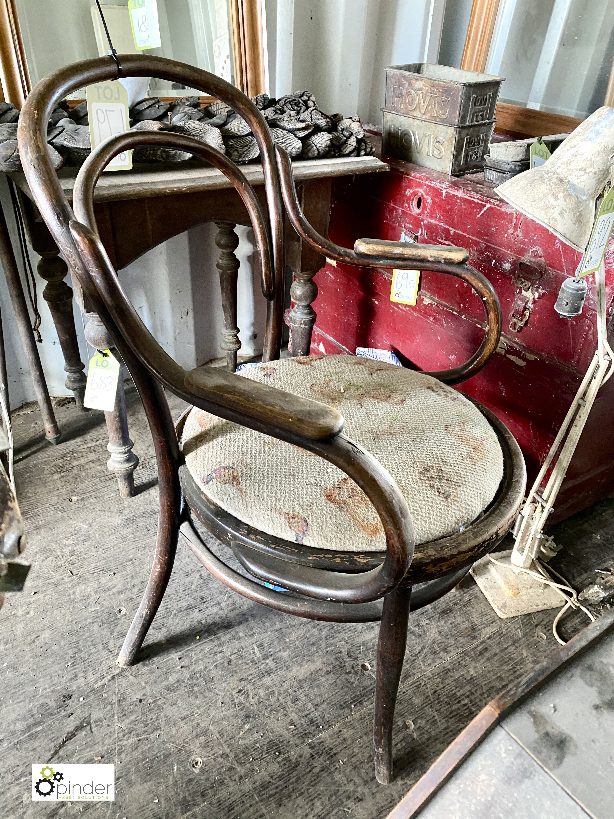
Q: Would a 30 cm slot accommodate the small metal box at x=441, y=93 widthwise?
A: Yes
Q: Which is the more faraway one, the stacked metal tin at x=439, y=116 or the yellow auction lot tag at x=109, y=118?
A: stacked metal tin
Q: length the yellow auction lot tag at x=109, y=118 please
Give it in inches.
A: 5.2
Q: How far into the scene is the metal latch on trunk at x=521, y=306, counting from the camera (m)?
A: 1.187
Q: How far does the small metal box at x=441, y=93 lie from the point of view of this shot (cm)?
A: 122.9
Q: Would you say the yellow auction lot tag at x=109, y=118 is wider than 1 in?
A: Yes
